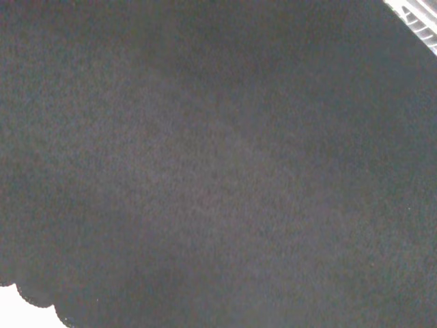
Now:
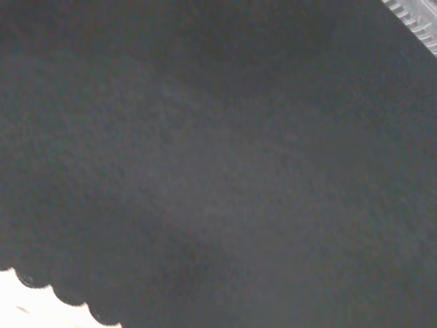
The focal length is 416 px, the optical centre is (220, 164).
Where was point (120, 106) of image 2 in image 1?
[100, 89]
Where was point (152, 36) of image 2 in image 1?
[140, 12]
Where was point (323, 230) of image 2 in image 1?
[319, 239]
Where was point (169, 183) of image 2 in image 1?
[151, 178]
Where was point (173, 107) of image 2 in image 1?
[159, 94]
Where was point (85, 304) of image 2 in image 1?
[52, 306]
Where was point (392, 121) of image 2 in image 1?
[402, 122]
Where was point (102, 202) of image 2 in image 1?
[76, 196]
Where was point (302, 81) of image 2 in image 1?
[304, 72]
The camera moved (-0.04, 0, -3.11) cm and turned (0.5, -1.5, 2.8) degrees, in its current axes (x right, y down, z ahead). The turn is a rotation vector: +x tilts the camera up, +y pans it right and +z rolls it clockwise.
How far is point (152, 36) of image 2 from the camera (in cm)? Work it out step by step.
Match in image 1: (140, 12)
Lens distortion: small
Without the rotation = (140, 12) rotated by (-0.5, 1.5, -2.8) degrees = (144, 21)
Shift in y = 21 − 36 = -15 px
Pixels from centre = 21 − 164 = -143 px
Depth = (focal length × move down − pixels from centre × move ahead) ÷ shift = (416 × 0 − (-143) × (-3.11)) ÷ (-15) = (0 − 444.73) ÷ (-15) = -444.73 ÷ (-15) = 29.6 cm
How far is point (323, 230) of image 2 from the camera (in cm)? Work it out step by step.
Match in image 1: (319, 239)
Lens distortion: small
Without the rotation = (319, 239) rotated by (-0.5, 1.5, -2.8) degrees = (334, 238)
Shift in x = 334 − 323 = 11 px
Pixels from centre = 334 − 220 = 114 px
Depth = (focal length × move right − pixels from centre × move ahead) ÷ shift = (416 × (-0.04) − 114 × (-3.11)) ÷ 11 = (-16.64 − (-354.54)) ÷ 11 = 337.9 ÷ 11 = 30.7 cm
